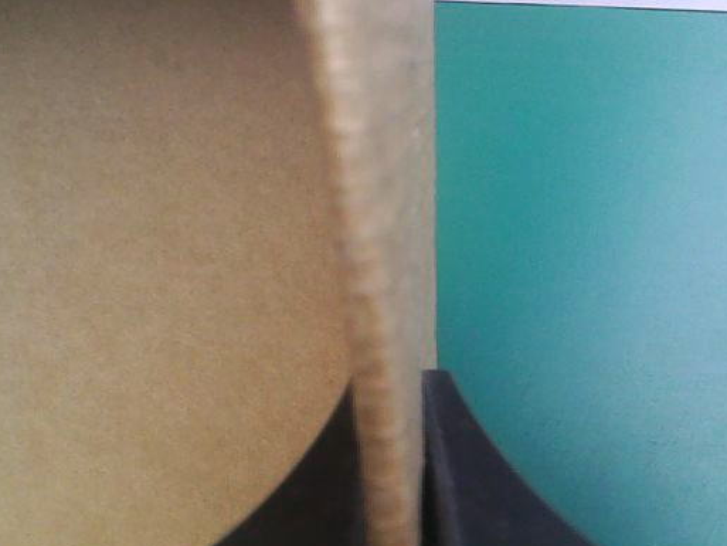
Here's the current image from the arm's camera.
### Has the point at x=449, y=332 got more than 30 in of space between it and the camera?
nope

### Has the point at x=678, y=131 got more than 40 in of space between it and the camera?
nope

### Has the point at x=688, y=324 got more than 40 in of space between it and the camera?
nope

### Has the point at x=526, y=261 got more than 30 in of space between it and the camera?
nope

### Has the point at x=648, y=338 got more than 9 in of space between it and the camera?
yep

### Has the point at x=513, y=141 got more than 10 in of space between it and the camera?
yep

